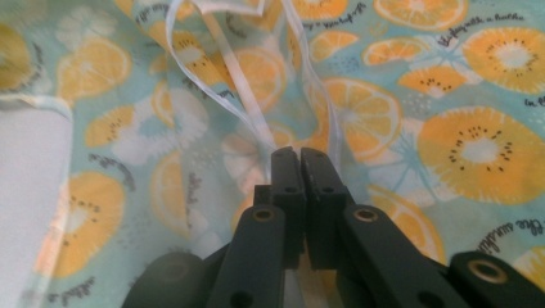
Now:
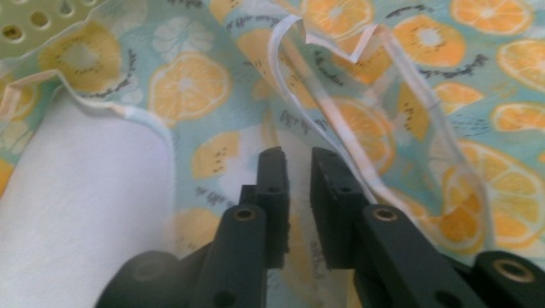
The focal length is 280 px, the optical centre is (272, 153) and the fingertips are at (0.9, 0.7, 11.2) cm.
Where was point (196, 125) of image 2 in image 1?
[92, 101]
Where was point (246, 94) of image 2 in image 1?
[143, 71]
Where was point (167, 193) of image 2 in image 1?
[65, 163]
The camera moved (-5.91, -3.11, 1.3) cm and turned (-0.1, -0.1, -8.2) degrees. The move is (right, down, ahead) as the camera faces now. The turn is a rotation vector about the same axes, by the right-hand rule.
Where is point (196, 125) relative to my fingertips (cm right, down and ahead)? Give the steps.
In image 1: (92, 101)
Lens distortion: small
With the camera's turn undone = (92, 101) rotated by (0.1, 0.1, 8.2) degrees = (102, 75)
Shift in x = 102 - 196 = -94 px
Pixels from centre = 102 - 272 = -170 px
Depth = (focal length * move right - pixels from centre * move ahead) / shift = (280 * (-5.91) - (-170) * 1.3) / (-94) = (-1654.8 - (-221)) / (-94) = -1433.8 / (-94) = 15.3 cm
Right of the camera = (x - centre x) * depth / focal length = (196 - 272) * 15.3 / 280 = -4.2 cm
Down from the camera = (y - centre y) * depth / focal length = (125 - 153) * 15.3 / 280 = -1.5 cm
From the fingertips = (right, down, depth) - fingertips = (-4.2, -1.5, 15.3) - (0.9, 0.7, 11.2) = (-5.1, -2.2, 4.1) cm
Between the fingers? no
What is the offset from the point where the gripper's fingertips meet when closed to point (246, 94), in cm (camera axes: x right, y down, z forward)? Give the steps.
In image 1: (143, 71)
Lens distortion: small
With the camera's turn undone = (143, 71) rotated by (0.1, 0.1, 8.2) degrees = (157, 53)
Shift in x = 157 - 246 = -89 px
Pixels from centre = 157 - 272 = -115 px
Depth = (focal length * move right - pixels from centre * move ahead) / shift = (280 * (-5.91) - (-115) * 1.3) / (-89) = (-1654.8 - (-149.5)) / (-89) = -1505.3 / (-89) = 16.9 cm
Right of the camera = (x - centre x) * depth / focal length = (246 - 272) * 16.9 / 280 = -1.6 cm
Down from the camera = (y - centre y) * depth / focal length = (94 - 153) * 16.9 / 280 = -3.6 cm
From the fingertips = (right, down, depth) - fingertips = (-1.6, -3.6, 16.9) - (0.9, 0.7, 11.2) = (-2.5, -4.3, 5.7) cm
Between the fingers? no
